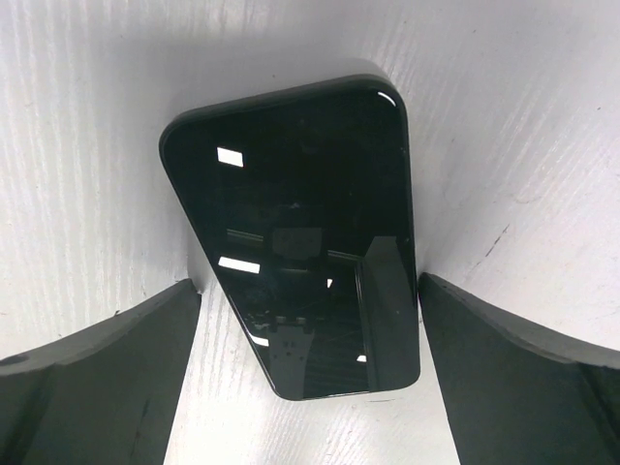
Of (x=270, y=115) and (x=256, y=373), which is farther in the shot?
(x=256, y=373)

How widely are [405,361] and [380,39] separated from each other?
13.2 centimetres

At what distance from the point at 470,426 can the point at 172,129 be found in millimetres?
115

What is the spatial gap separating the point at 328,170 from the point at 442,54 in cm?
4.4

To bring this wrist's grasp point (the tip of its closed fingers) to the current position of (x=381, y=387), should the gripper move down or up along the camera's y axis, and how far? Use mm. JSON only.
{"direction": "down", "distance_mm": 54}

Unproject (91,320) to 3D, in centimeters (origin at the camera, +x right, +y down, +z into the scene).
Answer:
(-9.6, 3.6, 16.4)

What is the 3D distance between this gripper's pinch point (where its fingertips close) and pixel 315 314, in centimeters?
1.4

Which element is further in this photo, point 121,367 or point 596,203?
point 596,203

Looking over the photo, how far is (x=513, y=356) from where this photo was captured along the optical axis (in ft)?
0.25

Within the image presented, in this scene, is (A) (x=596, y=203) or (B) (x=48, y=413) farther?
(A) (x=596, y=203)

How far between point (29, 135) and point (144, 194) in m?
0.04

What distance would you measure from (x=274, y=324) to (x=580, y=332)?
138 millimetres

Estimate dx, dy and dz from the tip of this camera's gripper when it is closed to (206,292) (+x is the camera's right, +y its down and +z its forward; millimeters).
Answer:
(-41, 5, 5)

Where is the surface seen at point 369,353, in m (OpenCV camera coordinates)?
(0.026, 0.051, 0.166)

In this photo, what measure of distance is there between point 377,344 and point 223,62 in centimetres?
12.3

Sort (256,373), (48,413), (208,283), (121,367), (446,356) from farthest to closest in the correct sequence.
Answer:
(256,373), (208,283), (446,356), (121,367), (48,413)

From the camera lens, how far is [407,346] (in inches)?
6.47

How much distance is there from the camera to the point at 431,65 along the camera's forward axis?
0.339 feet

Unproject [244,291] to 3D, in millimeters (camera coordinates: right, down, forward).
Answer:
(-25, 20, 145)

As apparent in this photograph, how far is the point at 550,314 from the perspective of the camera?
163 millimetres

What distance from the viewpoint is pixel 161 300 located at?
0.12 metres

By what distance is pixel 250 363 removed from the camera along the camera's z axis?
0.18 m

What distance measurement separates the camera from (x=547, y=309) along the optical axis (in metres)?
0.16

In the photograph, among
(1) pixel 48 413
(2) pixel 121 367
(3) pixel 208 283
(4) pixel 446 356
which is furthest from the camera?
(3) pixel 208 283

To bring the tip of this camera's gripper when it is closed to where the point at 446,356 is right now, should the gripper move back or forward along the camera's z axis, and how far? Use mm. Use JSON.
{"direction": "back", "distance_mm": 33}

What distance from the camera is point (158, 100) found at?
0.11 m

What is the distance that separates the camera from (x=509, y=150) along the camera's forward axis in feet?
0.39
